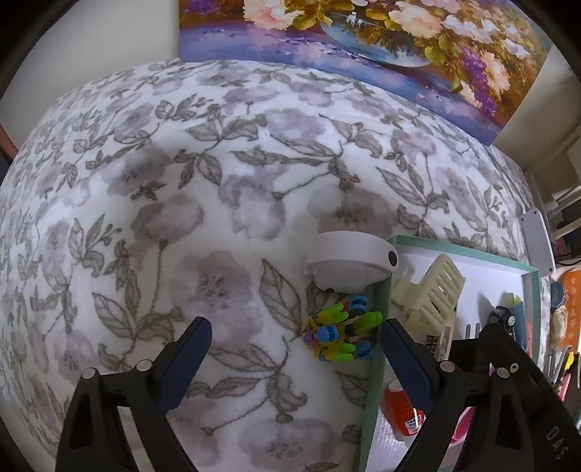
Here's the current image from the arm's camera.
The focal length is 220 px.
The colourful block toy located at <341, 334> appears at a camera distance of one hundred twenty-two millimetres.
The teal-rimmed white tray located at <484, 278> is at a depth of one hundred eighty-three millimetres.
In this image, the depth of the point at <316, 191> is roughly one hundred eighty-one millimetres.
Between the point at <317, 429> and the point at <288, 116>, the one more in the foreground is the point at <317, 429>.
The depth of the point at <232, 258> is one hundred fifty-nine millimetres.
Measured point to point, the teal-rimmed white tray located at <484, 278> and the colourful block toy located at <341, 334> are one hundred ninety-seven millimetres apart.
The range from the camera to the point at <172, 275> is one hundred fifty millimetres.
